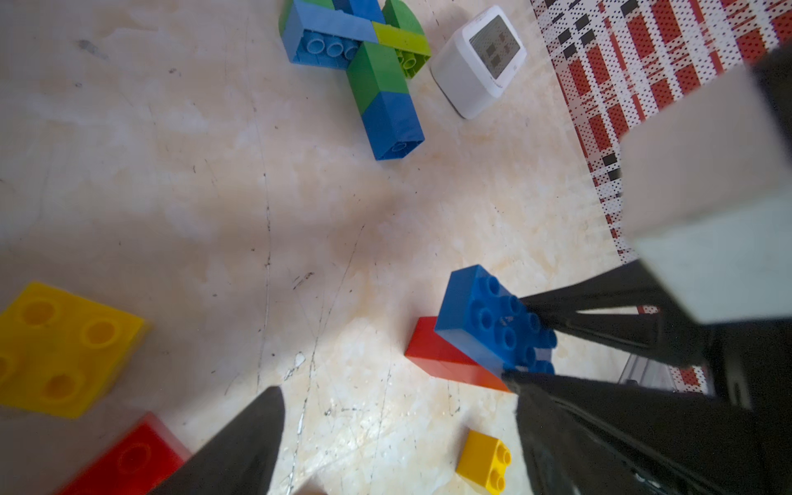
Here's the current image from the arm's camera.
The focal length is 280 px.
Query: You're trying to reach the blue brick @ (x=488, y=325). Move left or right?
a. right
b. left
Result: a. right
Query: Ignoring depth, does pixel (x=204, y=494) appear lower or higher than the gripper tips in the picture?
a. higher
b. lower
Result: b. lower
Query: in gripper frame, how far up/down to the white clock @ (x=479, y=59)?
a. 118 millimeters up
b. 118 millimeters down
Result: a. 118 millimeters up
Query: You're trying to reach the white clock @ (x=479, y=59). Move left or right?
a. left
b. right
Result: b. right
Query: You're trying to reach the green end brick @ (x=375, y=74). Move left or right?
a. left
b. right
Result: a. left
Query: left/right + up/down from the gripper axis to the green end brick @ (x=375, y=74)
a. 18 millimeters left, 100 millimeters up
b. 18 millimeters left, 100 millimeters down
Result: a. 18 millimeters left, 100 millimeters up
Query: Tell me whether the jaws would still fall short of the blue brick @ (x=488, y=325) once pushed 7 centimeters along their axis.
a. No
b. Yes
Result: a. No
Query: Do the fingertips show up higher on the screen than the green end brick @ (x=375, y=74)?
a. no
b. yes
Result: a. no
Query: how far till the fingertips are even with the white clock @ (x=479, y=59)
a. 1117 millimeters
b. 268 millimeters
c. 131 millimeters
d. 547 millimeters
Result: b. 268 millimeters
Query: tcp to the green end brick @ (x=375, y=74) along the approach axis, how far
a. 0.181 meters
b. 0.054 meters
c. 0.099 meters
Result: a. 0.181 meters
